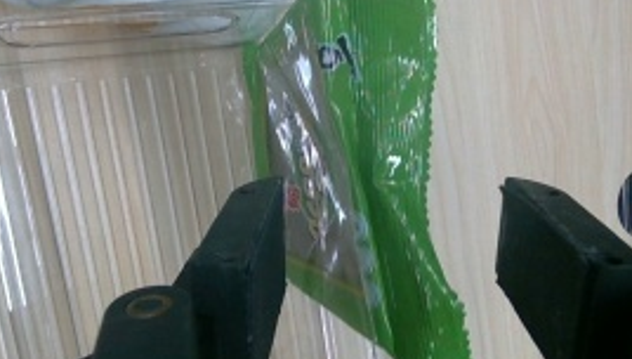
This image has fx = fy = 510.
- Guess how far the packet near (x=357, y=159) is from the lens. Report lengths in cm.
- around 14 centimetres
- If I'm looking through this camera, how far away is the point at (x=489, y=199) (cm)?
- around 31 centimetres
- Report the depth difference of the point at (x=453, y=157) with respect to the point at (x=321, y=31). Report lengths in cm.
- around 16 centimetres
- What is the direct line distance between the packet near (x=357, y=159) and the point at (x=321, y=31) (cm)?
- around 4 centimetres
- Tell me the distance from the viewpoint to the point at (x=423, y=48). Report lengths in cm.
- around 13 centimetres
- Range to the point at (x=112, y=180) (cm)?
- around 25 centimetres
- Measure the point at (x=453, y=157) to the point at (x=265, y=305), straight line. Report lengths in cm.
- around 24 centimetres
- At what distance from the camera does the point at (x=630, y=74) appear (cm)?
- around 33 centimetres
